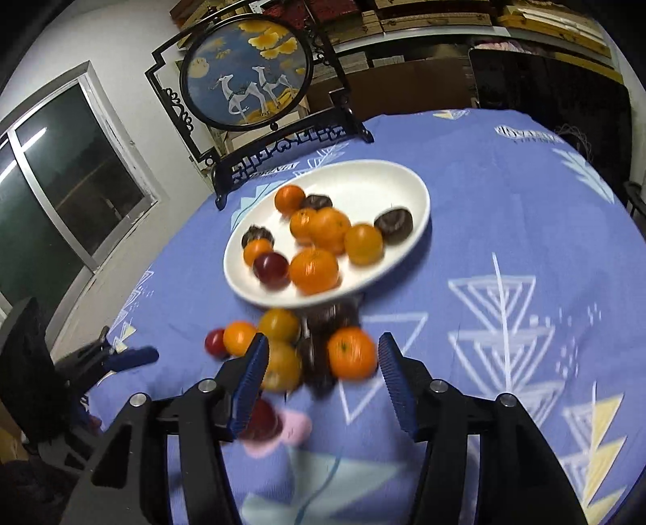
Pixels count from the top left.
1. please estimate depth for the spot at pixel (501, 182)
It's roughly 25.5 cm from the lens.
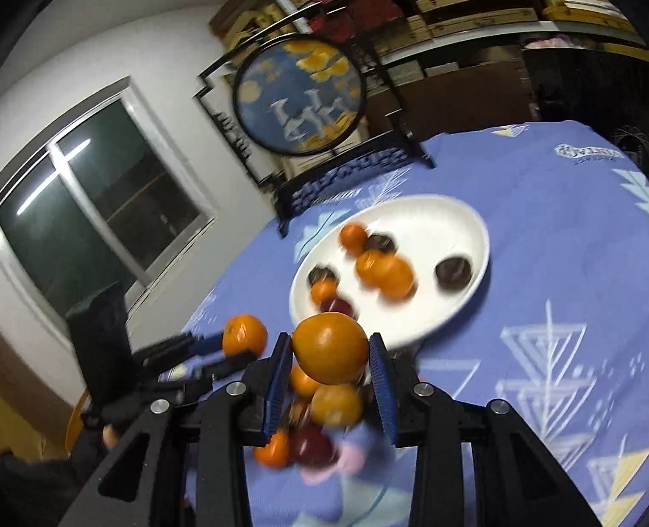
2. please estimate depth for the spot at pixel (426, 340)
It's roughly 23.4 cm from the lens.
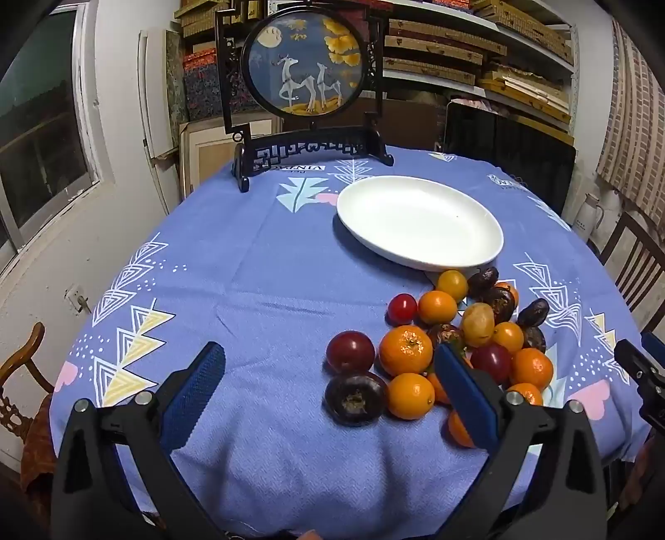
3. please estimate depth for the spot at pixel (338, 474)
It's roughly 13.6 cm from the lens.
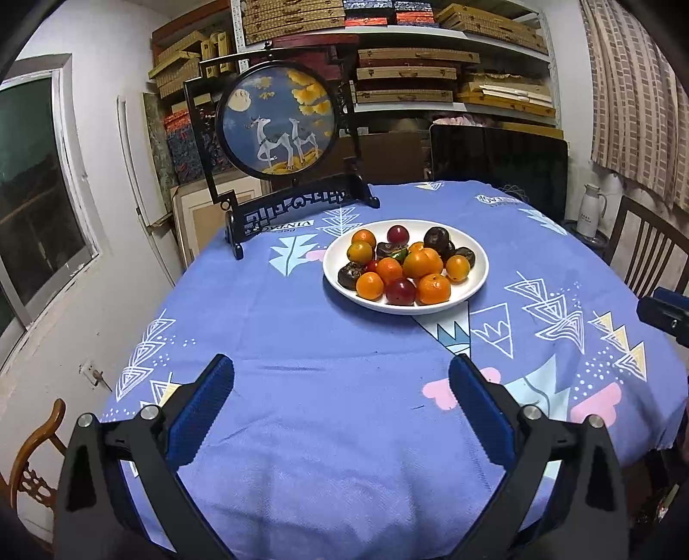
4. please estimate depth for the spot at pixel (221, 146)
It's roughly 48.5 cm from the lens.
